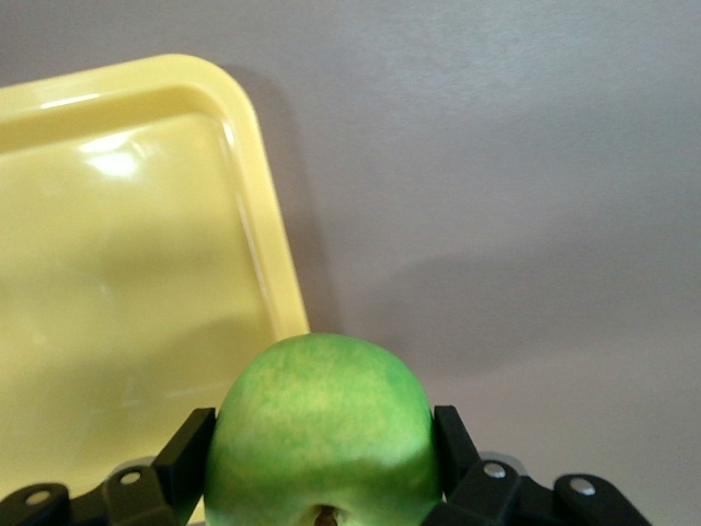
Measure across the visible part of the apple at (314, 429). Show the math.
True span ≈ 6.6 cm
Endpoints: (215, 429), (433, 429)
Span in the image = 433 - 215 = 218 px
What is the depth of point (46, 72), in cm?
22.3
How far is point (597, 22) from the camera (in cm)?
23.0
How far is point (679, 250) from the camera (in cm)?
26.6
